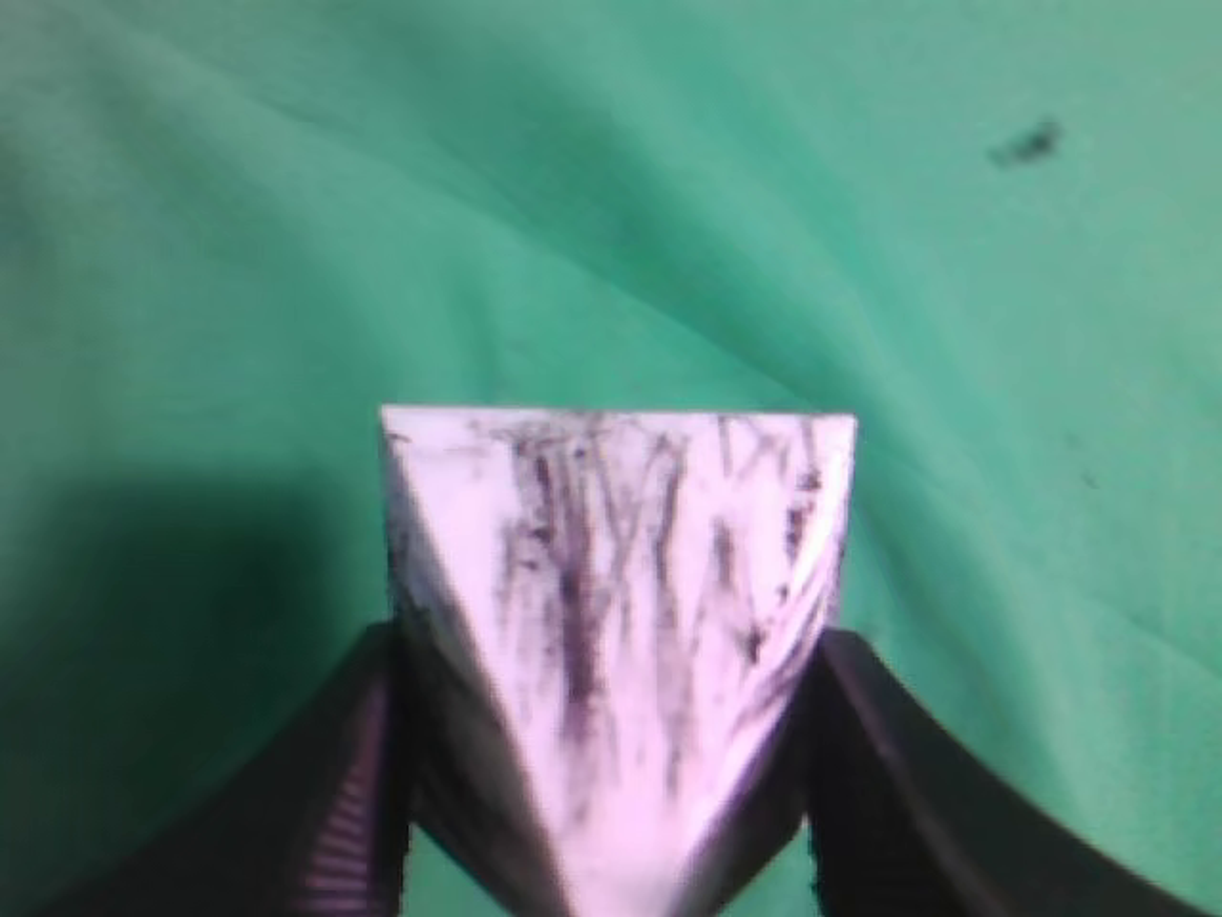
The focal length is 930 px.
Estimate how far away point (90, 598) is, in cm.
24.0
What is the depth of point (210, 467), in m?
0.246
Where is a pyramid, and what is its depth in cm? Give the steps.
Location: (617, 581)
Endpoints: (410, 660), (807, 668)
Apparent size = sqrt((807 - 410)^2 + (668 - 660)^2) = 397 px
True size: about 4.4 cm
Depth = focal length * true size / apparent size = 930 * 4.4 / 397 = 10.3 cm
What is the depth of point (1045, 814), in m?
0.079
